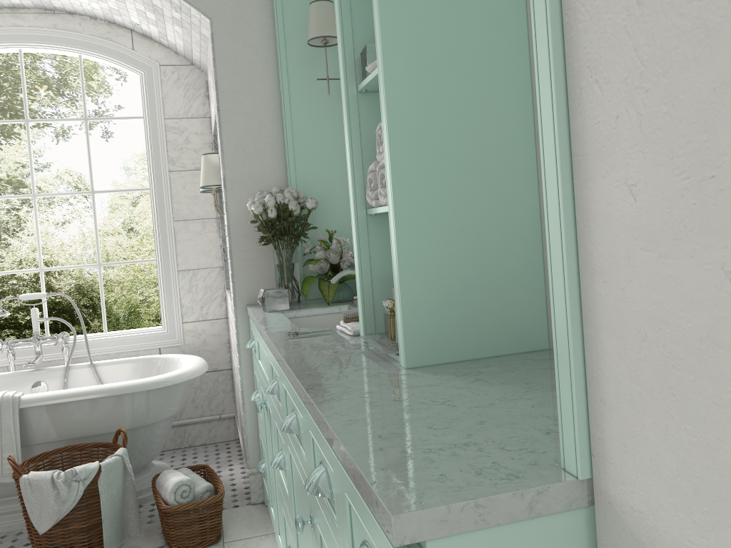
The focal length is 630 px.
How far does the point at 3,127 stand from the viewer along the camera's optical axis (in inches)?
351

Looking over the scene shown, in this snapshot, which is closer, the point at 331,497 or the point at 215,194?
the point at 331,497

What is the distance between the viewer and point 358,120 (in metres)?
2.14

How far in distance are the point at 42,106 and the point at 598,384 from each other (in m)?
9.77

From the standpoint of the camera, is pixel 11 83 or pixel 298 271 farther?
pixel 11 83

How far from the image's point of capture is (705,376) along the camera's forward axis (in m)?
0.70

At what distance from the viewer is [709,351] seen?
0.69 m

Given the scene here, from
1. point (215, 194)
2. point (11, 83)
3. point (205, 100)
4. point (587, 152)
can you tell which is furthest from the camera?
point (11, 83)

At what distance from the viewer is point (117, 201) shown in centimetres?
931

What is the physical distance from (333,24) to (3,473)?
115 inches

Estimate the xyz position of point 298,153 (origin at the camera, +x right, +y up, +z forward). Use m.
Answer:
(-0.38, 0.53, 3.59)

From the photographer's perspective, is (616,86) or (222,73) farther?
(222,73)

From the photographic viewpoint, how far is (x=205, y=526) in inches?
124

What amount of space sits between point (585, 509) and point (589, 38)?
68 cm

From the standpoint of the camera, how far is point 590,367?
0.92 meters

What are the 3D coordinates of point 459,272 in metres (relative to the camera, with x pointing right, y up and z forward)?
(0.26, -0.07, 1.76)

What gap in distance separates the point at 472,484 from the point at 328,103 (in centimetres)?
295

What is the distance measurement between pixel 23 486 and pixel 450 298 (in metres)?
2.38

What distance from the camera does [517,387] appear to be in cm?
145

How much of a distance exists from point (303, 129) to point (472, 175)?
6.55ft

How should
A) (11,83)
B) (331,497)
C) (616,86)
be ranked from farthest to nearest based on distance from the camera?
(11,83) → (331,497) → (616,86)

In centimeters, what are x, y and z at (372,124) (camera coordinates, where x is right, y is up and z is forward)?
(3, 42, 215)

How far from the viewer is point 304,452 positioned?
1.75 meters
